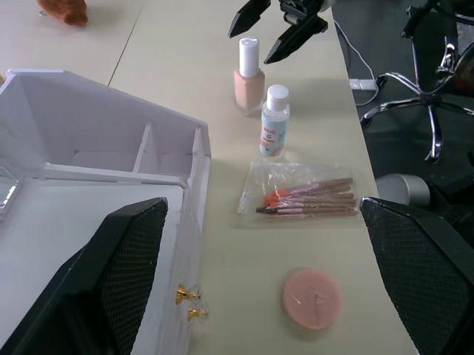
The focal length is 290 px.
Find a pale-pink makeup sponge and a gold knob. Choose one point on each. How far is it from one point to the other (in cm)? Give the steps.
Pale-pink makeup sponge: pixel (312, 296), depth ≈ 28.1 cm
Gold knob: pixel (193, 293), depth ≈ 20.4 cm
Difference across the image ≈ 10.8 cm
Depth difference = 28.1 − 20.4 = 7.7 cm
Straight-line distance = √(difference across the image² + depth difference²) = √(10.8² + 7.7²) = 13.3 cm
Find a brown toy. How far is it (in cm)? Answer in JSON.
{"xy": [69, 11], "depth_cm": 53.1}
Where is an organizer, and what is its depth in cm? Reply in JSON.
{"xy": [89, 149], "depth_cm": 33.5}
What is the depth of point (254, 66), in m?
0.37
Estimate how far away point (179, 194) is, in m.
0.22
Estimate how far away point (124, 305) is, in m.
0.07
